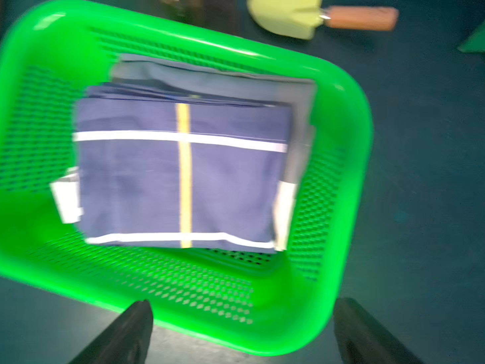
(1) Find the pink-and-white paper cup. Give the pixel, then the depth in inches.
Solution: Pink-and-white paper cup not visible.
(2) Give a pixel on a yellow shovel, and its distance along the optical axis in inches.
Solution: column 285, row 15, 12 inches
